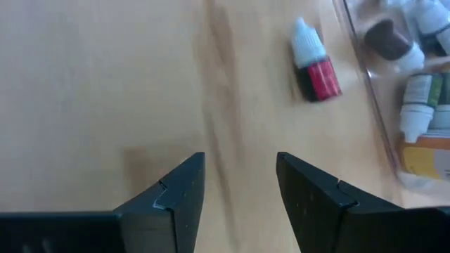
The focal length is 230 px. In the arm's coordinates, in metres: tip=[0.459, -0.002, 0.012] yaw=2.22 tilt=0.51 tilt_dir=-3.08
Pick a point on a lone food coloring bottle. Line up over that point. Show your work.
Lone food coloring bottle: at (314, 63)
Spot straight below the gripper: (231, 161)
Offset right in the image ≈ 0.045 m
Offset up in the image ≈ 0.055 m
Image right, in the arm's axes = (cos(yaw), sin(yaw)) = (cos(2.22), sin(2.22)) = (-0.605, 0.797)
Image up, in the arm's axes = (-sin(yaw), cos(yaw)) = (-0.797, -0.605)
Move = offset right · image right + offset up · image up = 0.045 · (-0.605, 0.797) + 0.055 · (-0.797, -0.605) = (-0.071, 0.003) m
Goal = tip + move = (0.459, -0.002) + (-0.071, 0.003) = (0.388, 0.001) m
Distance to move = √((-0.071)² + 0.003²) = 0.071 m
Lined up already (within 0.02 m)? 0.071 ≥ 0.02, so no
